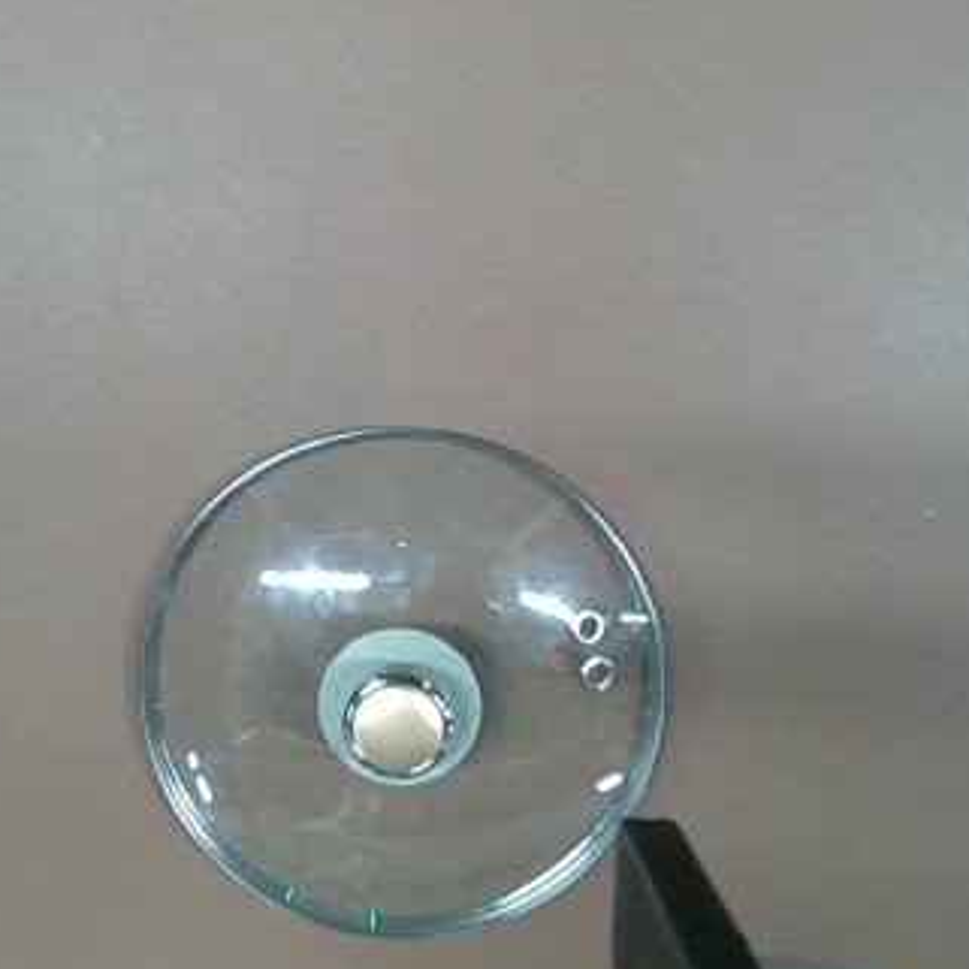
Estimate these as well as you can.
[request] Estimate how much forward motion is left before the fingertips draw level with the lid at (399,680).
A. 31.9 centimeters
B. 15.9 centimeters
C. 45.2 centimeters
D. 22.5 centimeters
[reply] A.
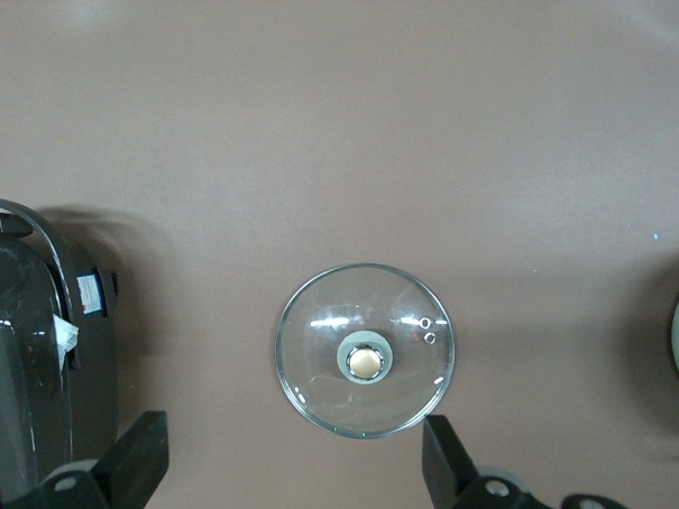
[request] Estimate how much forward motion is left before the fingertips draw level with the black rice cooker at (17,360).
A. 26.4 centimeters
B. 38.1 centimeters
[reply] A.
